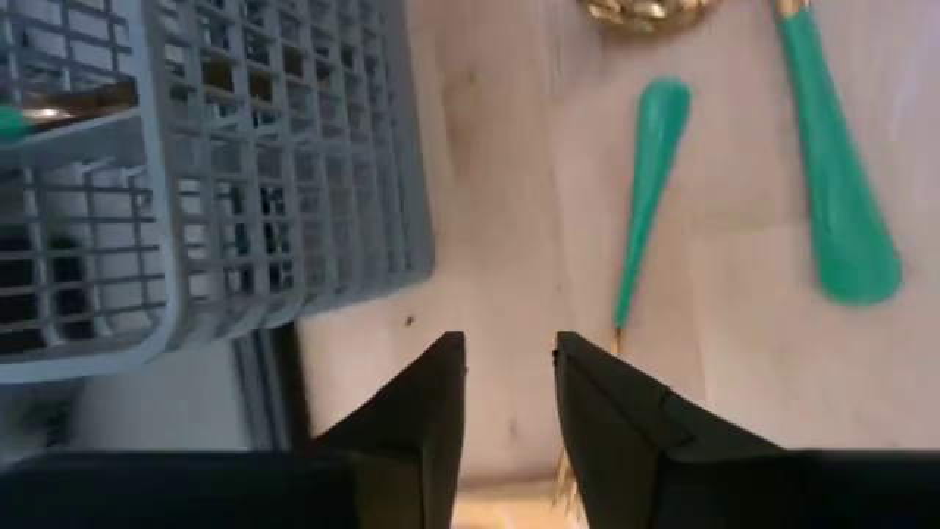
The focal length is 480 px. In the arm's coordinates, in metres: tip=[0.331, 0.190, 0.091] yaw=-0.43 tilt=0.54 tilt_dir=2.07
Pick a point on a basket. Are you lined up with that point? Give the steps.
Basket: at (213, 210)
Spot straight below the gripper: (605, 305)
Offset right in the image ≈ -0.085 m
Offset up in the image ≈ 0.035 m
Image right, in the arm's axes = (cos(yaw), sin(yaw)) = (cos(-0.43), sin(-0.43)) = (0.909, -0.417)
Image up, in the arm's axes = (-sin(yaw), cos(yaw)) = (0.417, 0.909)
Move = offset right × image right + offset up × image up = -0.085 × (0.909, -0.417) + 0.035 × (0.417, 0.909) = (-0.063, 0.067) m
Goal = tip + move = (0.331, 0.190) + (-0.063, 0.067) = (0.268, 0.257) m
Distance to move = √((-0.063)² + 0.067²) = 0.092 m
Lined up (within 0.02 m)? 0.092 ≥ 0.02, so no
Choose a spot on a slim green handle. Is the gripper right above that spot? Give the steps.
Slim green handle: at (854, 244)
Spot straight below the gripper: (605, 305)
Offset right in the image ≈ 0.085 m
Offset up in the image ≈ 0.026 m
Image right, in the arm's axes = (cos(yaw), sin(yaw)) = (cos(-0.43), sin(-0.43)) = (0.909, -0.417)
Image up, in the arm's axes = (-sin(yaw), cos(yaw)) = (0.417, 0.909)
Move = offset right × image right + offset up × image up = 0.085 × (0.909, -0.417) + 0.026 × (0.417, 0.909) = (0.088, -0.012) m
Goal = tip + move = (0.331, 0.190) + (0.088, -0.012) = (0.419, 0.178) m
Distance to move = √(0.088² + (-0.012)²) = 0.089 m
Lined up (within 0.02 m)? 0.089 ≥ 0.02, so no
